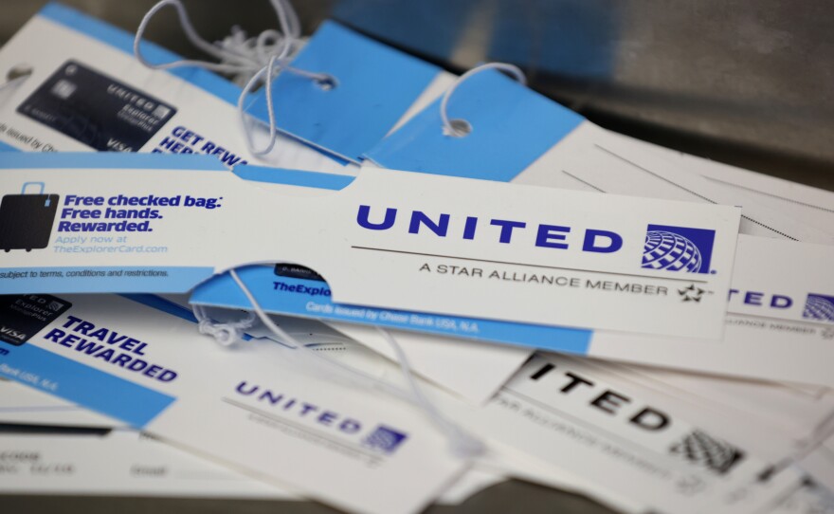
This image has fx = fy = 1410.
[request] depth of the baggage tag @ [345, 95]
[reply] About 0.504 m.
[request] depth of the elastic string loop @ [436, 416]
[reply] About 0.419 m.
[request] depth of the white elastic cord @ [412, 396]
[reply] About 0.428 m.
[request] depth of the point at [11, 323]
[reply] About 0.456 m.
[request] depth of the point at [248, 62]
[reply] About 0.524 m.
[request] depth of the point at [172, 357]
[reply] About 0.447 m.
